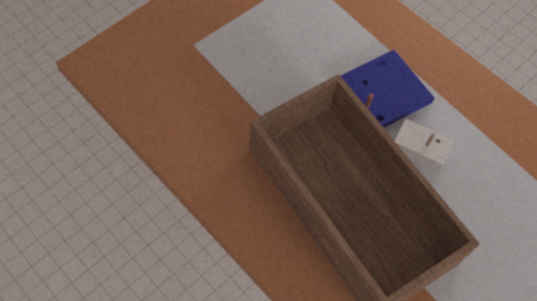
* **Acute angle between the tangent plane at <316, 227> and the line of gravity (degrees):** 0
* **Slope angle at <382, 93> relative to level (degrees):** 0
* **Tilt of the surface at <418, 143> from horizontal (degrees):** 0
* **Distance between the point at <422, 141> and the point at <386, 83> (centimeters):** 11
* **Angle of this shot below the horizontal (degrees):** 63
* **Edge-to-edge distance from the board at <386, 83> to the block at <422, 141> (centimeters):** 1
